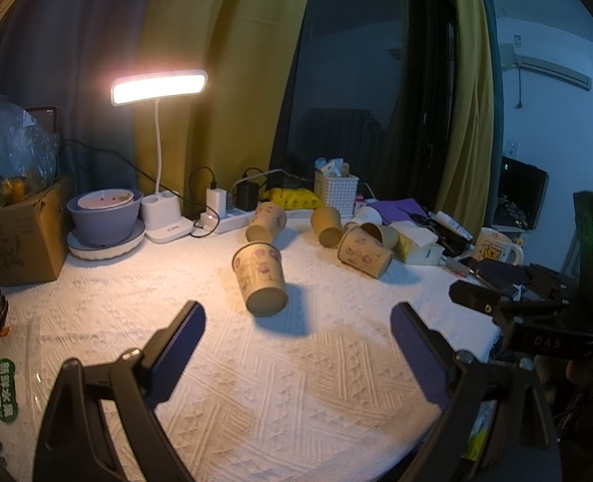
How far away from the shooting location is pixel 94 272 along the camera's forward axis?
0.967ft

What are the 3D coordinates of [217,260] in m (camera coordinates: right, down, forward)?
(-0.135, 0.034, 0.407)

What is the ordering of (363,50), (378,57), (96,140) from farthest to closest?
(378,57)
(363,50)
(96,140)

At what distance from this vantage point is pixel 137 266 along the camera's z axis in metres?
0.342

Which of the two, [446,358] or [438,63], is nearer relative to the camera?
[446,358]

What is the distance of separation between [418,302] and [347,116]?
0.730 m

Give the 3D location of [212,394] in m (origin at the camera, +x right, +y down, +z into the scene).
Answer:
(-0.077, 0.141, 0.186)

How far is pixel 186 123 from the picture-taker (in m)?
0.420

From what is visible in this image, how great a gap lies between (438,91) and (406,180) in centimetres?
52.0

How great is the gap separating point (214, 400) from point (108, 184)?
479 mm

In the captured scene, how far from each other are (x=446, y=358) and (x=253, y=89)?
22.72 inches

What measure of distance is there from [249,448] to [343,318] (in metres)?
0.208

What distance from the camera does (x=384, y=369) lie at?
0.235m

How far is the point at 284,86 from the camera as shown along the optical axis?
50.5 centimetres

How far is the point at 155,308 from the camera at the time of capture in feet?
0.886

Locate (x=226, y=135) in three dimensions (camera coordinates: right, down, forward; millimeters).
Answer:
(-157, -236, 500)

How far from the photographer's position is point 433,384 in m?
0.067

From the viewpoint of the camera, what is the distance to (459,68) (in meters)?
0.771

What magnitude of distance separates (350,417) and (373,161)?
1.064 meters

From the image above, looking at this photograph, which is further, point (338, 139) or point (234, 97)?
point (338, 139)

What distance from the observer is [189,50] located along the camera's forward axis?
33.6cm

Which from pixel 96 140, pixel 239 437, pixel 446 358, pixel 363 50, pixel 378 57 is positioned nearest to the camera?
pixel 446 358

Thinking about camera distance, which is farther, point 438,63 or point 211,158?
point 438,63
